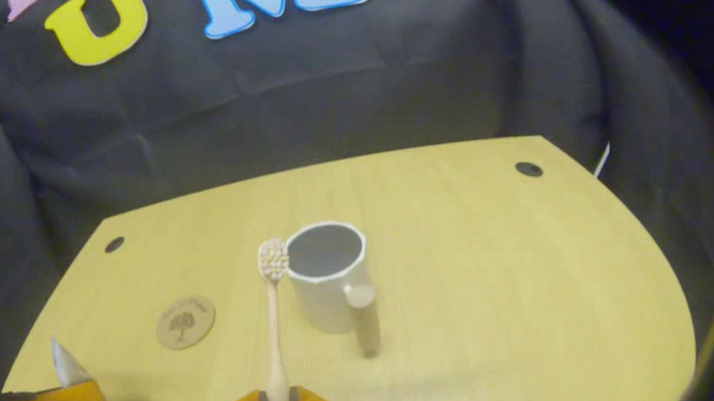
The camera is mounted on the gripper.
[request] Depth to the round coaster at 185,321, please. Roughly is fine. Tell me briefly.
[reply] About 13 inches from the camera.
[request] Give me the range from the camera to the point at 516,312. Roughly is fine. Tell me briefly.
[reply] Somewhere near 11 inches.
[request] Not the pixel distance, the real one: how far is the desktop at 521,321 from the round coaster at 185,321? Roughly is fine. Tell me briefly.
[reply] Best guess: 17 inches.
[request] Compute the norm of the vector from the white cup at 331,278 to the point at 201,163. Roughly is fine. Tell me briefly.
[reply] Best guess: 24 inches.
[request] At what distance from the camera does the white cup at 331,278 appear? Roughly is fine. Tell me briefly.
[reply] Roughly 10 inches.
